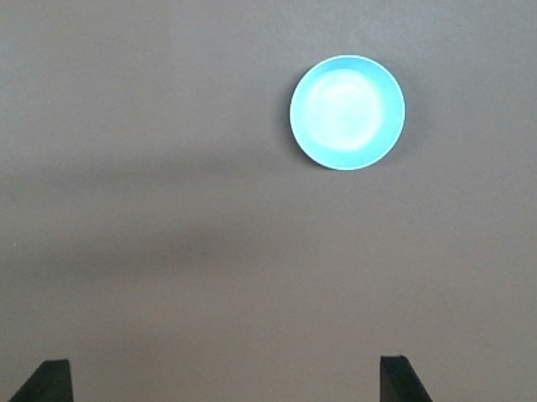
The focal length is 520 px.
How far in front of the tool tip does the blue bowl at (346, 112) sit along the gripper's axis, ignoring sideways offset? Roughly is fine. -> Approximately 0.43 meters
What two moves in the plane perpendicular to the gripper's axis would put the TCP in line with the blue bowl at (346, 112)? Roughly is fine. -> Right: 0.11 meters, up: 0.08 meters
